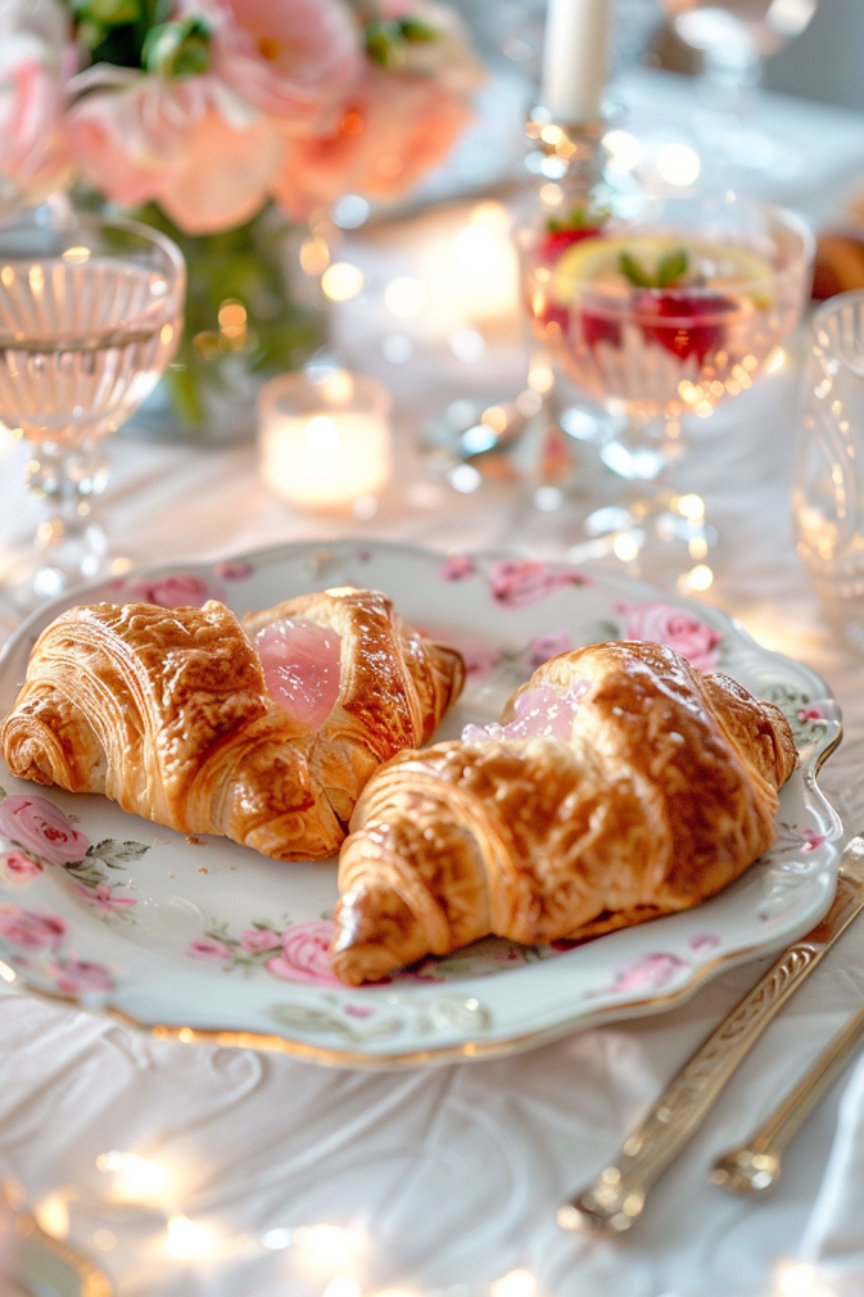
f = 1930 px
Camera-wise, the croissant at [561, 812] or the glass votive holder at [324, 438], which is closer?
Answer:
I'd say the croissant.
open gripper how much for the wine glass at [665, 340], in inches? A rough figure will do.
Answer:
roughly 4in
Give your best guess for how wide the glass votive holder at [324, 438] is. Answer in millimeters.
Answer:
54mm
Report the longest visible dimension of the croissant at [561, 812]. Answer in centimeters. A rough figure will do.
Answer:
14cm end to end.
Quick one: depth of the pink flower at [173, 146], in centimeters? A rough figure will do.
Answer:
Depth: 71cm.
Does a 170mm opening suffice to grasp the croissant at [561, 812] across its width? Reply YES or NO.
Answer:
YES
